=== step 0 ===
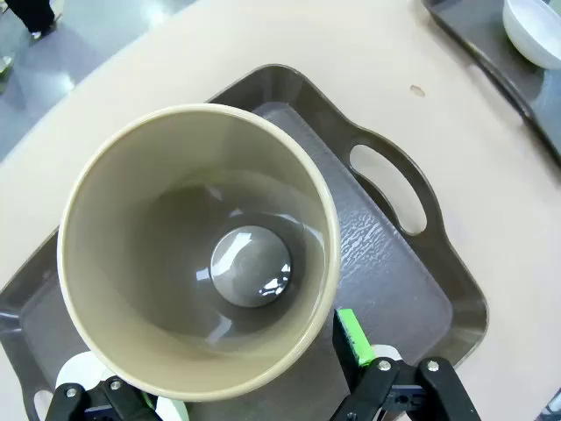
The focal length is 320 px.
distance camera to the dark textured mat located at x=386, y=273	9.3 in
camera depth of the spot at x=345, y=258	9.5 in
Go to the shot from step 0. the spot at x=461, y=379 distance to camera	8.6 in
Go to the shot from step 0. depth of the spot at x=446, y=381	3.1 in
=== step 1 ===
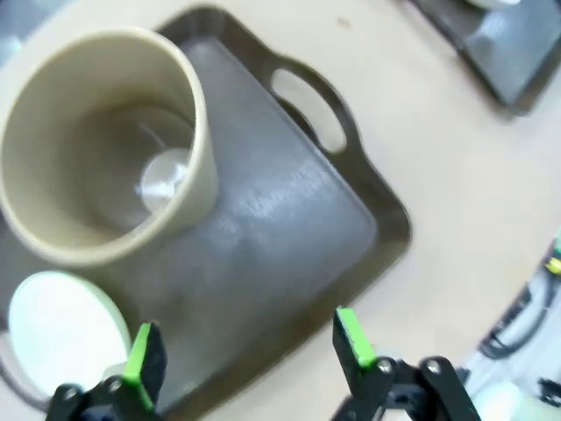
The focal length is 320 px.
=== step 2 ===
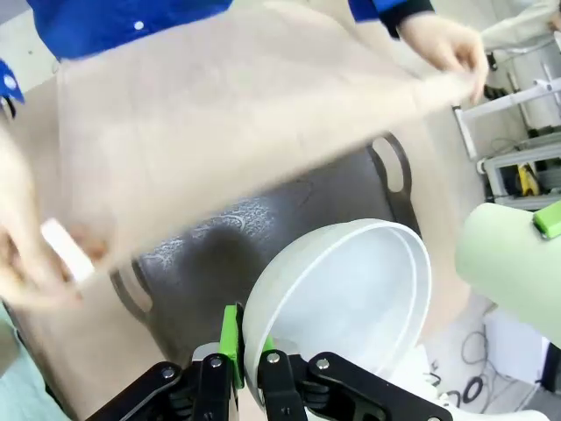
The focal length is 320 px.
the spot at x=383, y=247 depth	5.9 in
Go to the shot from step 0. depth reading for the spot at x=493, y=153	9.9 in
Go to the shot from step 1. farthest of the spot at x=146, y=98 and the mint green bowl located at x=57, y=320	The mint green bowl located at x=57, y=320
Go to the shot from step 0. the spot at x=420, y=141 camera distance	10.1 in
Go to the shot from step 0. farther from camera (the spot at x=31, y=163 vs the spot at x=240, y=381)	The spot at x=31, y=163
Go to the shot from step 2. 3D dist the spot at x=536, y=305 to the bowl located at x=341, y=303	4.5 in
